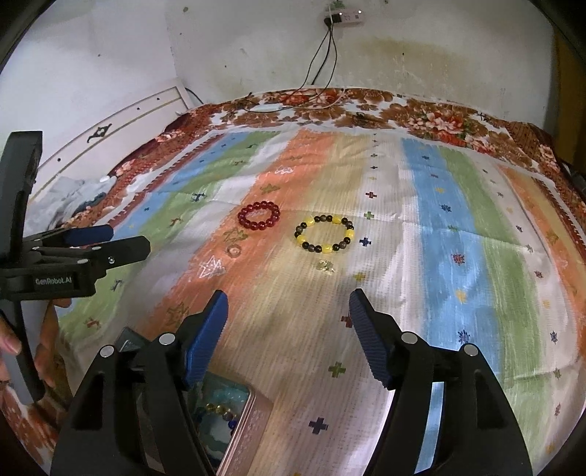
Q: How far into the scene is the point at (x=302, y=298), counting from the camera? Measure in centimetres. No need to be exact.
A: It's 25 centimetres away.
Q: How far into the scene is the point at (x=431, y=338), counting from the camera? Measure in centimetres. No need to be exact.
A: It's 19 centimetres away.
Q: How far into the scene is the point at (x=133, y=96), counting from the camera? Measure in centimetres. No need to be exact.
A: It's 75 centimetres away.
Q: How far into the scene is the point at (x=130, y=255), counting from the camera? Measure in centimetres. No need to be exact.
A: It's 13 centimetres away.
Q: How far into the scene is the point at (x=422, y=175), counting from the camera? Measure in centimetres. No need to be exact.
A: It's 40 centimetres away.
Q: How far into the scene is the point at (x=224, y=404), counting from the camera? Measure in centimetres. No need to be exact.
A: It's 11 centimetres away.
